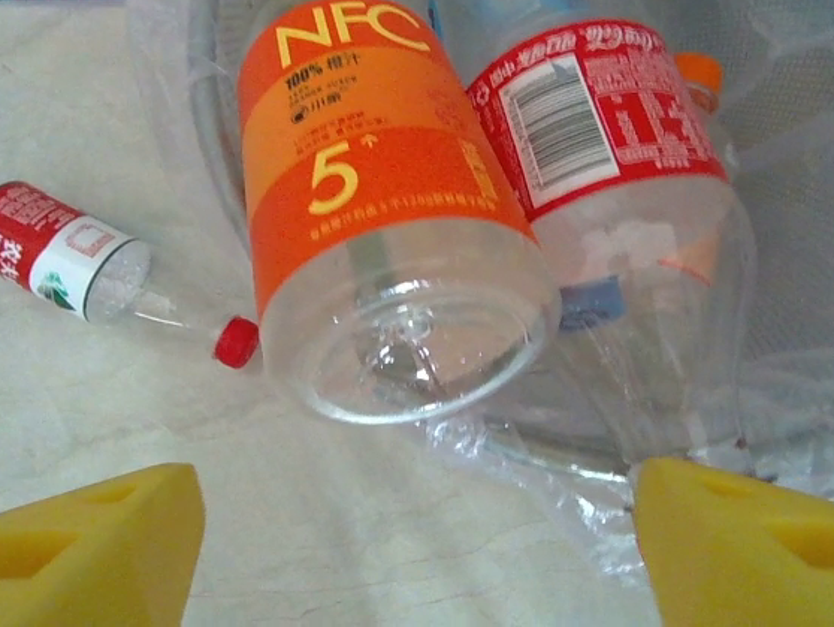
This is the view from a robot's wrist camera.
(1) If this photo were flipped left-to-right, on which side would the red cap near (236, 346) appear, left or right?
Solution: Right
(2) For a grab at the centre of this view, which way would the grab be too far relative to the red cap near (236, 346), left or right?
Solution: Right
